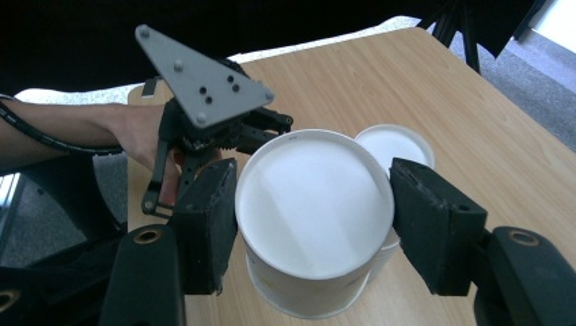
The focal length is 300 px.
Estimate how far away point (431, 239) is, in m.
0.076
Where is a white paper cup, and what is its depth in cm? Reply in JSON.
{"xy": [314, 198], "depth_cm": 9.2}
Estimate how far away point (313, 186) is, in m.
0.094
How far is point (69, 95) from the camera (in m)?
1.439
